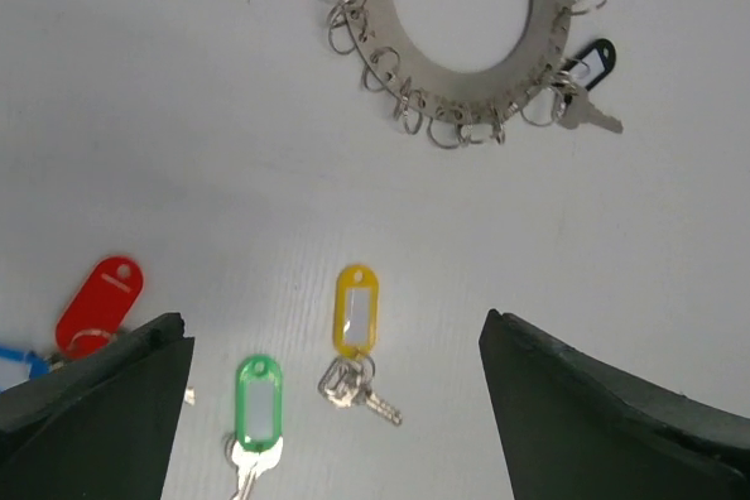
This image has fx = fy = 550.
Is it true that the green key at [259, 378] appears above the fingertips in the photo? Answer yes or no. No
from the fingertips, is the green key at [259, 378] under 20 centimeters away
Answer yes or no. Yes
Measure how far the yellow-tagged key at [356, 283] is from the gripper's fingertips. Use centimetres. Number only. 13.6
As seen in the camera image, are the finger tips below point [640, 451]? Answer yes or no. No
